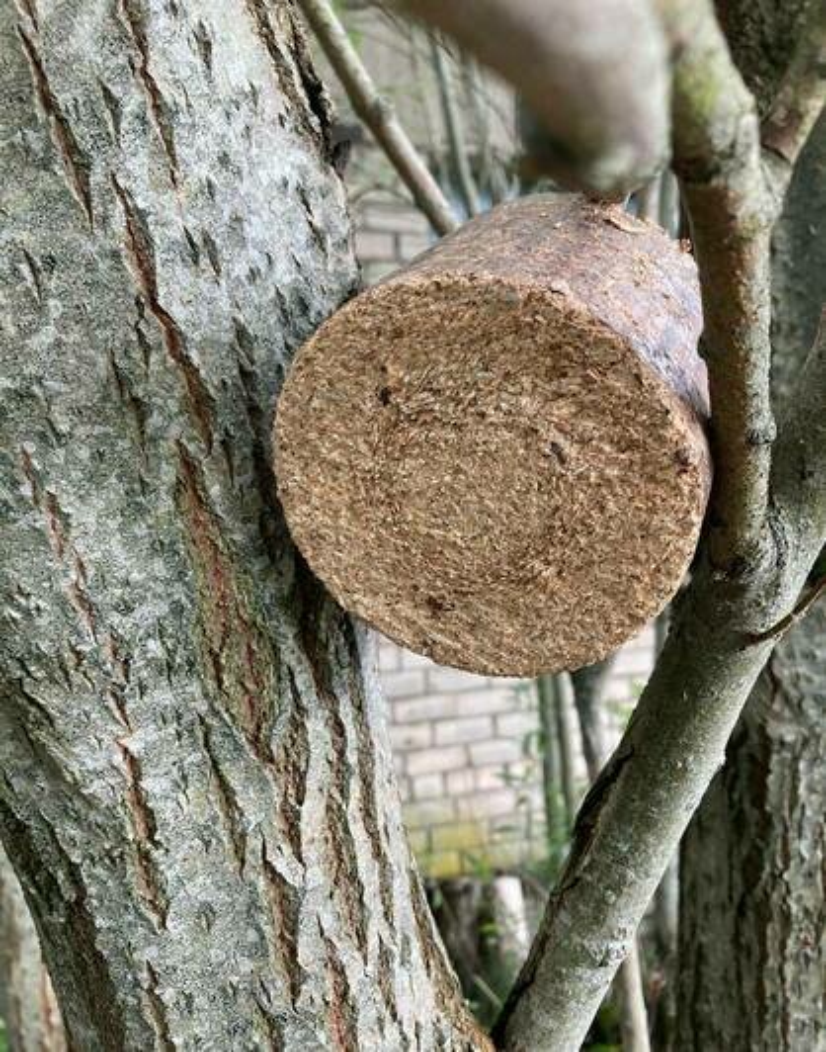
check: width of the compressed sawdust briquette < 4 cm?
no
